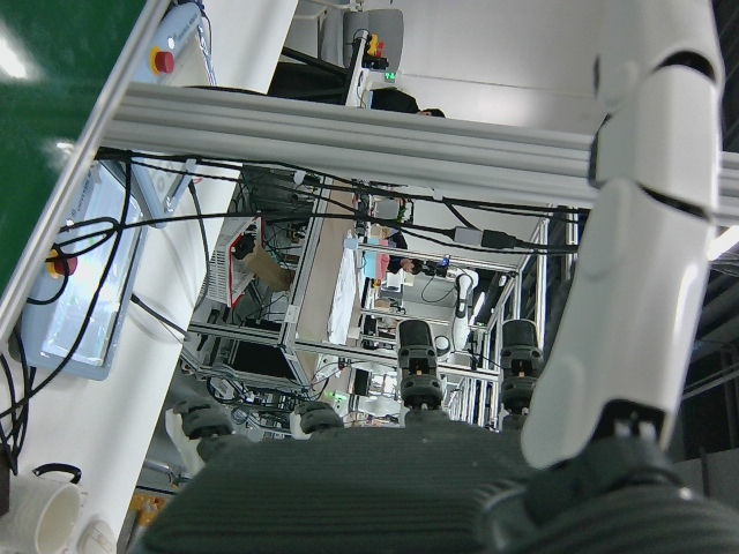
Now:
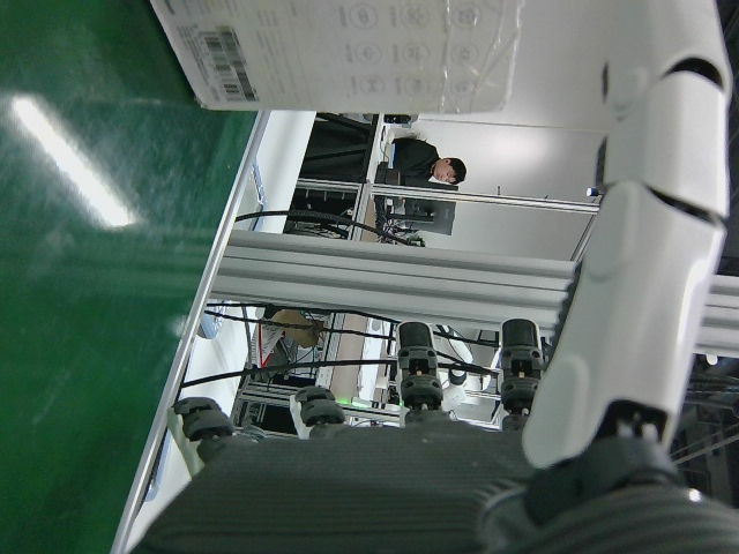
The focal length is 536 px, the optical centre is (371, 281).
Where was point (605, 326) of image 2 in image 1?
on the gripper
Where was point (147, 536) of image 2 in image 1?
on the gripper
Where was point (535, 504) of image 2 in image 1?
on the gripper
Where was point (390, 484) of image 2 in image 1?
on the gripper
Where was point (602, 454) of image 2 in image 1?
on the gripper
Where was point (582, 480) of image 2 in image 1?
on the gripper
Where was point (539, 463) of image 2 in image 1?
on the gripper
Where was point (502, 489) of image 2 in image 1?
on the gripper
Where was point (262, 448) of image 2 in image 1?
on the gripper
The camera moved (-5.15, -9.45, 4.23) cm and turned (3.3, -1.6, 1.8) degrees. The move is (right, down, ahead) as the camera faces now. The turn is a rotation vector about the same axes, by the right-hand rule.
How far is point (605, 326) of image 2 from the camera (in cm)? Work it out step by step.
Same point in image 1: it moves with the camera, so can't triangulate
Estimated depth ≈ 7.8 cm
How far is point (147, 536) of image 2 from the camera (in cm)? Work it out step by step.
Same point in image 1: it moves with the camera, so can't triangulate
Estimated depth ≈ 7.4 cm
